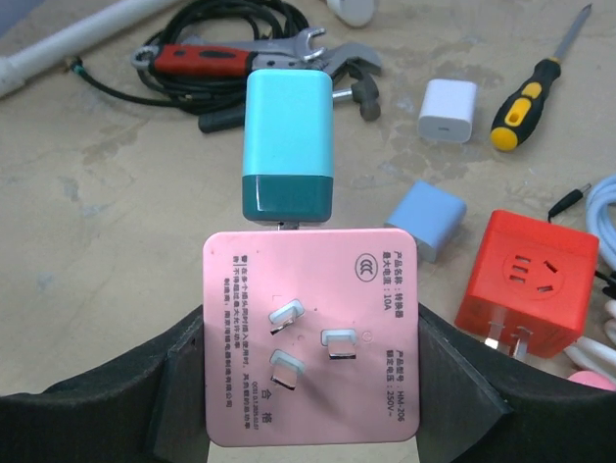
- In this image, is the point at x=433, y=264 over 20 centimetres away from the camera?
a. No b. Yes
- b. Yes
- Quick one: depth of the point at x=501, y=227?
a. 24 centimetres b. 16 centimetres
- a. 24 centimetres
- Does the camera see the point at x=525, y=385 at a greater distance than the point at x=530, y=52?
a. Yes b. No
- b. No
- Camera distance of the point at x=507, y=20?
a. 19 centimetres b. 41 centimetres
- b. 41 centimetres
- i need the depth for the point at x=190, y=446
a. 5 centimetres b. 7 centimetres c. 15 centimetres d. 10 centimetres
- d. 10 centimetres
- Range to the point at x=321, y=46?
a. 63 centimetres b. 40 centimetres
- b. 40 centimetres
